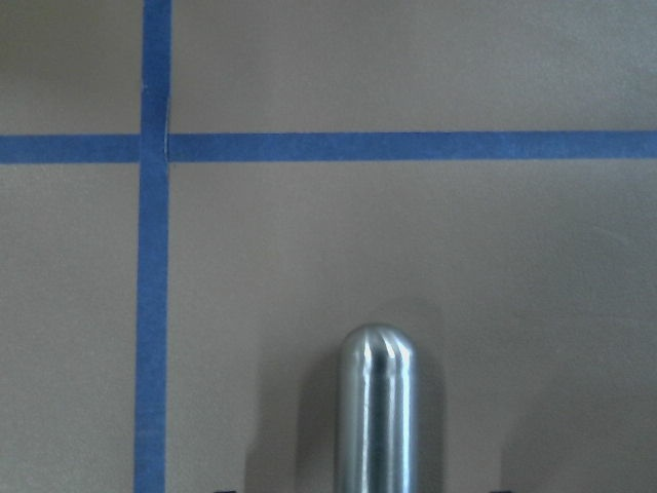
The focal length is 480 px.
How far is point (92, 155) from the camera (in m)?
0.16
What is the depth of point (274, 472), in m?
0.15
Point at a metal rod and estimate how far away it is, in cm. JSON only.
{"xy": [377, 408], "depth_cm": 14.1}
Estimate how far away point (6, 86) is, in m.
0.16
